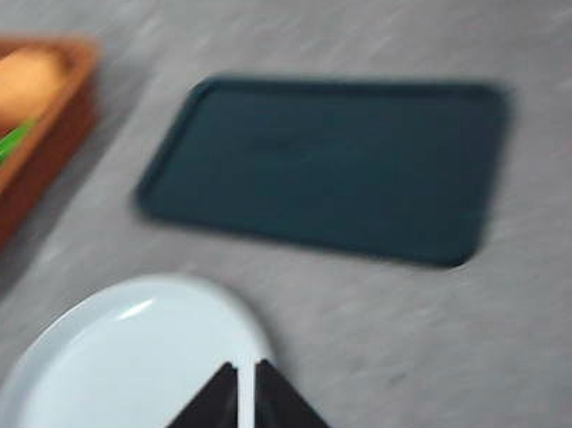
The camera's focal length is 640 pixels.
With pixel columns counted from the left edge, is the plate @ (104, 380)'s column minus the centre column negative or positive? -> Negative.
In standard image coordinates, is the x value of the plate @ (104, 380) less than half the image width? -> Yes.
